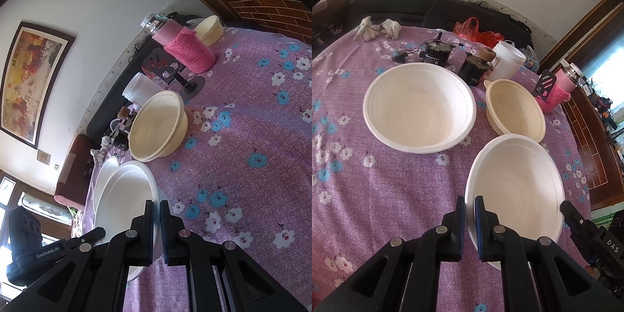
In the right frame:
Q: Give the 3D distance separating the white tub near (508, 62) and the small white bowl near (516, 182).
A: 28.2 centimeters.
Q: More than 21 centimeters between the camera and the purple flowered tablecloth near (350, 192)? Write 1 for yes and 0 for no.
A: 0
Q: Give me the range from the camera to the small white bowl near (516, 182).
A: 17.7 centimeters.
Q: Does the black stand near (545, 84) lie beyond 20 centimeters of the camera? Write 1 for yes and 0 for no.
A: 1
